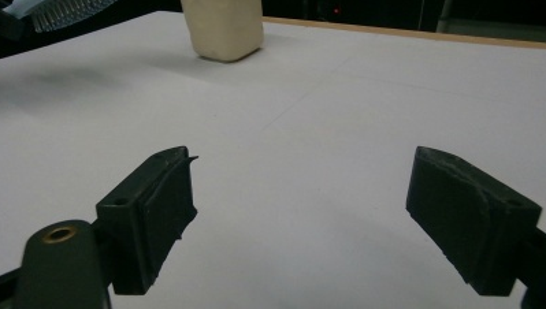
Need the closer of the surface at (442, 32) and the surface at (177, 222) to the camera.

The surface at (177, 222).

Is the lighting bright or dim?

Fairly dim

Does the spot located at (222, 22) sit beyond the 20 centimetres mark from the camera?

Yes.

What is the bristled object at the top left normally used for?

Brushing or grooming hair

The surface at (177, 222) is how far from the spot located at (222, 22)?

31.9 centimetres.

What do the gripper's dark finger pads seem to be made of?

They seem to be made of black rubber or plastic.

